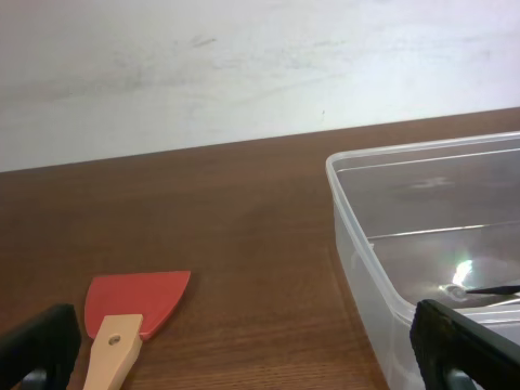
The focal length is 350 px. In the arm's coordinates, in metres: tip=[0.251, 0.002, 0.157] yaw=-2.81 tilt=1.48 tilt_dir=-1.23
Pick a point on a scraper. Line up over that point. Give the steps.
Scraper: pixel (132, 299)
Going straight down, the gripper lands: below the picture
Gap right in the picture ~ -0.121 m
Gap up in the picture ~ 0.155 m
Picture right, in the arm's axes = (cos(yaw), sin(yaw)) = (cos(-2.81), sin(-2.81)) = (-0.946, -0.326)
Picture up, in the arm's axes = (-sin(yaw), cos(yaw)) = (0.326, -0.946)
Move = gap right * picture right + gap up * picture up = -0.121 * (-0.946, -0.326) + 0.155 * (0.326, -0.946) = (0.165, -0.107) m
Goal = tip + move = (0.251, 0.002) + (0.165, -0.107) = (0.416, -0.105) m
Length of the move = sqrt(0.165**2 + (-0.107)**2) = 0.197 m
Lined up before the move (within 0.02 m)? 0.197 >= 0.02, so no
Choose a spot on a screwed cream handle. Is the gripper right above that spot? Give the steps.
Screwed cream handle: pixel (115, 348)
Going straight down, the gripper lands: below the picture
Gap right in the picture ~ -0.120 m
Gap up in the picture ~ 0.105 m
Picture right, in the arm's axes = (cos(yaw), sin(yaw)) = (cos(-2.81), sin(-2.81)) = (-0.946, -0.326)
Picture up, in the arm's axes = (-sin(yaw), cos(yaw)) = (0.326, -0.946)
Move = gap right * picture right + gap up * picture up = -0.120 * (-0.946, -0.326) + 0.105 * (0.326, -0.946) = (0.148, -0.060) m
Goal = tip + move = (0.251, 0.002) + (0.148, -0.060) = (0.399, -0.058) m
Length of the move = sqrt(0.148**2 + (-0.060)**2) = 0.160 m
Lined up (within 0.02 m)? 0.160 >= 0.02, so no
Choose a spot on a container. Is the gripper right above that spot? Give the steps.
Container: pixel (462, 211)
Going straight down, the gripper lands: below the picture
Gap right in the picture ~ 0.200 m
Gap up in the picture ~ 0.230 m
Picture right, in the arm's axes = (cos(yaw), sin(yaw)) = (cos(-2.81), sin(-2.81)) = (-0.946, -0.326)
Picture up, in the arm's axes = (-sin(yaw), cos(yaw)) = (0.326, -0.946)
Move = gap right * picture right + gap up * picture up = 0.200 * (-0.946, -0.326) + 0.230 * (0.326, -0.946) = (-0.114, -0.283) m
Goal = tip + move = (0.251, 0.002) + (-0.114, -0.283) = (0.137, -0.281) m
Length of the move = sqrt((-0.114)**2 + (-0.283)**2) = 0.305 m
Lined up (within 0.02 m)? 0.305 >= 0.02, so no
